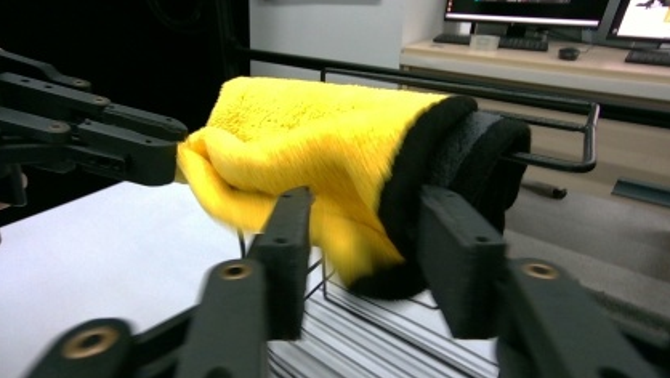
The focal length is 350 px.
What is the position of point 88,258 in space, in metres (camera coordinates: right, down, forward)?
(-0.333, 0.094, 0.467)

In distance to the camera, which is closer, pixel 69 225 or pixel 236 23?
pixel 69 225

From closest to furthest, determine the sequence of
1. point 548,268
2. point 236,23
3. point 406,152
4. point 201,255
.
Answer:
point 548,268
point 406,152
point 201,255
point 236,23

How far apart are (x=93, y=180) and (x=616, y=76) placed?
2.014 m

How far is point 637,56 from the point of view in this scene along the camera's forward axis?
1.141 meters

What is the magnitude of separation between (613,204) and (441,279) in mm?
2209

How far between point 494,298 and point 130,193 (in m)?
0.677

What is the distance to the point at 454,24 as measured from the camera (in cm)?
172.4

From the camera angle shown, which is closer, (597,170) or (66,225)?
(66,225)

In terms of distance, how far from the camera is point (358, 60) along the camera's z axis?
4.916 ft

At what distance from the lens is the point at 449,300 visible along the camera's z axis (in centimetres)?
7.9

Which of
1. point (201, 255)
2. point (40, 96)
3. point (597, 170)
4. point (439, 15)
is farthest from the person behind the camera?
point (439, 15)

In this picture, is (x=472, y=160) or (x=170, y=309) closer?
(x=472, y=160)

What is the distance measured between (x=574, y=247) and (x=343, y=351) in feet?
4.975

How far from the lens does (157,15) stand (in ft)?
4.650

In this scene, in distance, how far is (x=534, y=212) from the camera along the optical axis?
1.709m

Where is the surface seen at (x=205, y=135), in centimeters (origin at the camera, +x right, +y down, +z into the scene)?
(-6.3, -2.6, 17.0)

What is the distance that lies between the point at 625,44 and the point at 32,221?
1.865 m

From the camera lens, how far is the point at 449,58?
1.274m

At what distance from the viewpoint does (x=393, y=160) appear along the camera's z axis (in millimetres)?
121

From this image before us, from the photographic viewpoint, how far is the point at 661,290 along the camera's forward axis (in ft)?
4.178

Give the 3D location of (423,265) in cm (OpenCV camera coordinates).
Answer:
(2.4, 2.1, 9.5)

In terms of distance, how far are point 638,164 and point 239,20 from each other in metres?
1.536
